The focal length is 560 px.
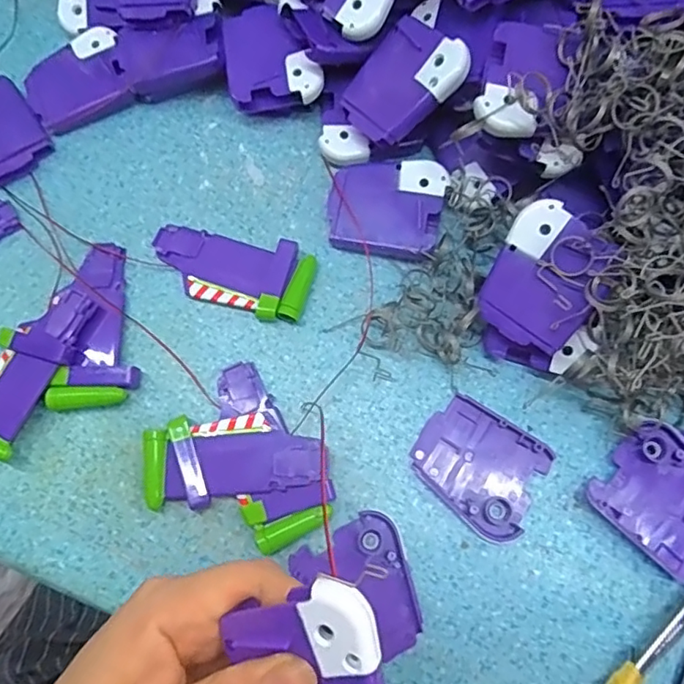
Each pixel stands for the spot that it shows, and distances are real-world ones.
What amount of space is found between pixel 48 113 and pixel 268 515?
26.6 centimetres

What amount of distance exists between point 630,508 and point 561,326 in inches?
3.59

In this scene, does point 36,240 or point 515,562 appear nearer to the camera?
point 515,562

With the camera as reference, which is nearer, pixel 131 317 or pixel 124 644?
pixel 124 644

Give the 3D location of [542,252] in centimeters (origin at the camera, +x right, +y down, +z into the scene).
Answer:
(9.3, -4.2, 26.3)

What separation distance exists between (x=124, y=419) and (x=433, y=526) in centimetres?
16.6

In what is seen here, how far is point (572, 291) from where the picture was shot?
25.8 cm

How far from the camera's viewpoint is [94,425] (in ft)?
0.95

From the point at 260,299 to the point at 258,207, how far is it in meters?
0.06

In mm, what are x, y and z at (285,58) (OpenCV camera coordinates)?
(-32, -157, 313)

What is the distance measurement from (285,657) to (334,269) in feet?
0.63

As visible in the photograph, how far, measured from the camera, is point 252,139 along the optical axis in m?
0.33

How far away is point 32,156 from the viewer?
1.077ft

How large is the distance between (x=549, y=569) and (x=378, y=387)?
11.8 centimetres

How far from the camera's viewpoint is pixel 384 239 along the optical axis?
0.30 metres

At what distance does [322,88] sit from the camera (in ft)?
1.03

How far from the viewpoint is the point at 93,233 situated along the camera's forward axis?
1.044ft

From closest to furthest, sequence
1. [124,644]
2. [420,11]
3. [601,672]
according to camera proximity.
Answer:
[124,644]
[601,672]
[420,11]

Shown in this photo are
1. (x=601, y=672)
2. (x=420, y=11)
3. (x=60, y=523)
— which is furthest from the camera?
(x=420, y=11)

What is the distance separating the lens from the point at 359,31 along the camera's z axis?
294 mm

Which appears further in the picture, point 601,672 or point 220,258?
point 220,258

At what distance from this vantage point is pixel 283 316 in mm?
296

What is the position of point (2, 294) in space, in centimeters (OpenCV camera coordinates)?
(-18.8, -2.6, 31.2)
